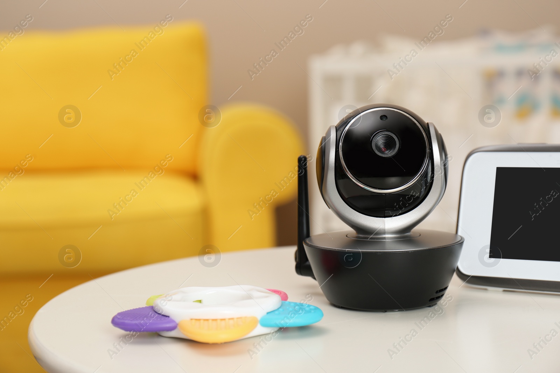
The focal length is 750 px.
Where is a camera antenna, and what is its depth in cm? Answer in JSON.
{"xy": [302, 219], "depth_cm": 51.2}
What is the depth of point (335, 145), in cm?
47.4
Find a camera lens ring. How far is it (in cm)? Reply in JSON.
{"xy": [385, 190], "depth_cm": 46.4}
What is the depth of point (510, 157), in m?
0.524
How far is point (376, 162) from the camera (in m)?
0.461
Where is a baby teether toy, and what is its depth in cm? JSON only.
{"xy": [217, 314], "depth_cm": 41.2}
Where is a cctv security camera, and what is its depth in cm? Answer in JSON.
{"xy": [379, 213], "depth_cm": 47.2}
